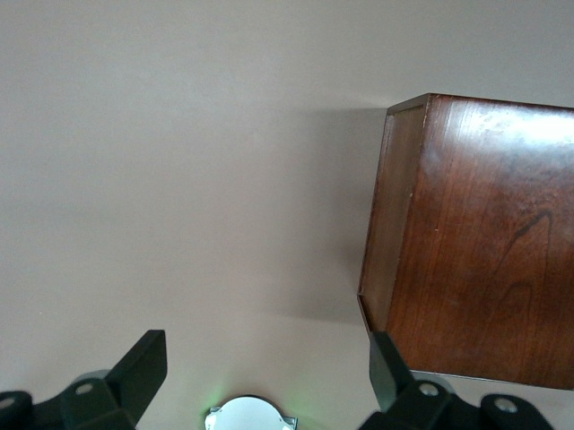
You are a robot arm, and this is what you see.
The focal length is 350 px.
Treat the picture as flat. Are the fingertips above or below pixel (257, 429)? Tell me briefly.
In the picture, the fingertips are above pixel (257, 429).

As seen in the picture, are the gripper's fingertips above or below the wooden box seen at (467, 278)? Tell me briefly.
The gripper's fingertips appear below the wooden box seen at (467, 278) in the picture.

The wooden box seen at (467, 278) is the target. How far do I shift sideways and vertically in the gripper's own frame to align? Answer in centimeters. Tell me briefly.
It's 23 centimetres to the right and 3 centimetres down.

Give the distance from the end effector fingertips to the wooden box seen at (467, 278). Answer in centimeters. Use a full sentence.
Right now, the wooden box seen at (467, 278) is 34 centimetres from the gripper tips.

